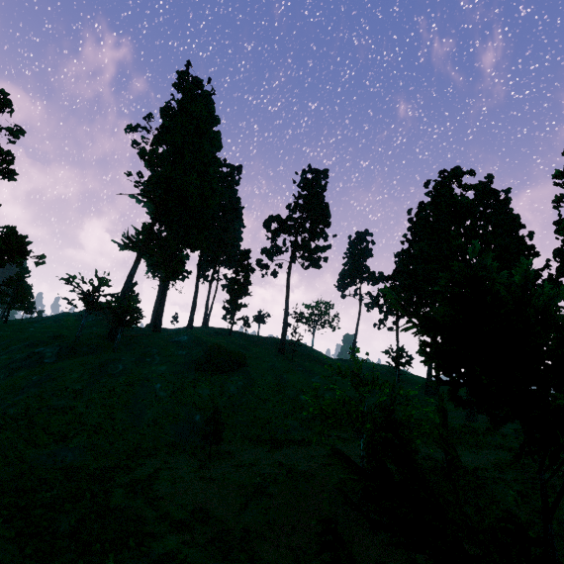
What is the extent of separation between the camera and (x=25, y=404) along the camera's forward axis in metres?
28.7

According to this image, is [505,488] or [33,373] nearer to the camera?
[505,488]

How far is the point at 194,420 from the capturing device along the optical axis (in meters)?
28.4

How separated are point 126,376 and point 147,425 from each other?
30.7 feet

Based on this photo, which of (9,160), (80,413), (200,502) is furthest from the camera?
(80,413)

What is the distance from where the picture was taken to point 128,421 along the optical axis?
2771 cm

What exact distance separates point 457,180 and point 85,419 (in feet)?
157

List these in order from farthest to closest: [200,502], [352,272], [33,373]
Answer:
[352,272]
[33,373]
[200,502]

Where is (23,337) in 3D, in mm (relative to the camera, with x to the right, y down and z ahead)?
(-36730, 7927, 45347)

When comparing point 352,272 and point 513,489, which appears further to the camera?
point 352,272

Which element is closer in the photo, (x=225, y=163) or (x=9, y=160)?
(x=9, y=160)

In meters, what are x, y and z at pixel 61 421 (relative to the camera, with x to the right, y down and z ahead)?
(-17.93, 11.33, 26.03)

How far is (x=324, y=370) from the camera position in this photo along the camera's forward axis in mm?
45376

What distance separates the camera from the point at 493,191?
170ft

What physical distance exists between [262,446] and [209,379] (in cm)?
1234

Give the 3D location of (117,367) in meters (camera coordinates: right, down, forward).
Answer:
(-18.71, 9.73, 36.24)

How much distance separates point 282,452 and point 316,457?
104 inches

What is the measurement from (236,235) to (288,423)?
141 ft

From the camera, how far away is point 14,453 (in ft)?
71.3

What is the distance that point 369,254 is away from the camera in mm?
73570

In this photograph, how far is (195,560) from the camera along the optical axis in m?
11.2

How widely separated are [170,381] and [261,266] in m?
26.6

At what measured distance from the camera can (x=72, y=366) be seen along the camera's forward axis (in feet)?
117
